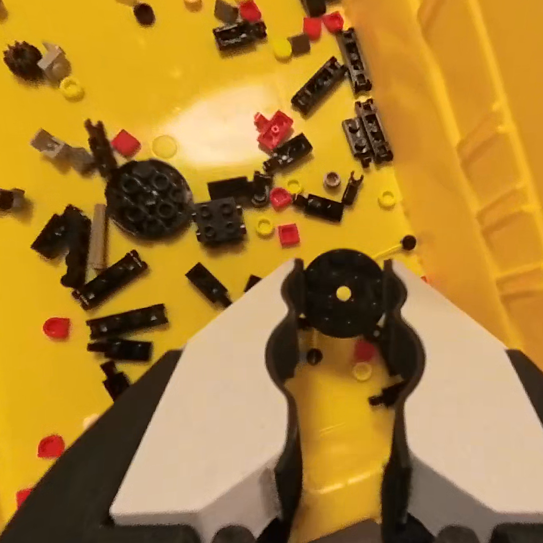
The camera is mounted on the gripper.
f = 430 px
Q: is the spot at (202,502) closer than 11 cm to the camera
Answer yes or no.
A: Yes
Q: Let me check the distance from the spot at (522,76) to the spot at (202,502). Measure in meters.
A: 0.120 m
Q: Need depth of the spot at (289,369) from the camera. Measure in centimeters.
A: 10.4 cm
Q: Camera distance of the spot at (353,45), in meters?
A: 0.194 m
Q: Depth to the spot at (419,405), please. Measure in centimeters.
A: 7.5 cm
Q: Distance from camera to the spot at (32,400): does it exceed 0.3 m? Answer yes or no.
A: No
